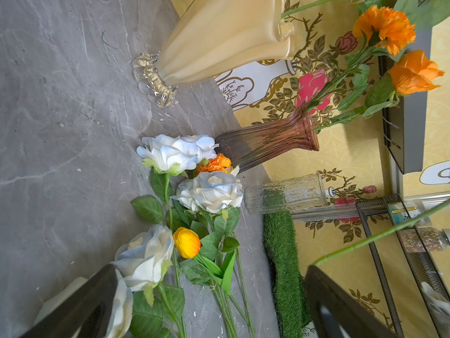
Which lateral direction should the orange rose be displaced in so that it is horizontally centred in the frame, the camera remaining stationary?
left
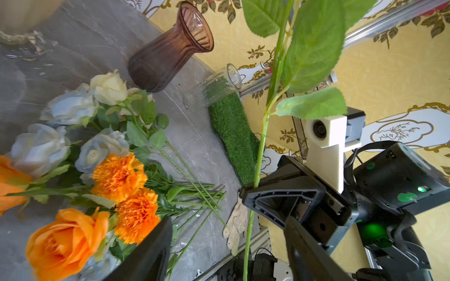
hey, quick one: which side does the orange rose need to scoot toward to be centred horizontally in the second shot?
right
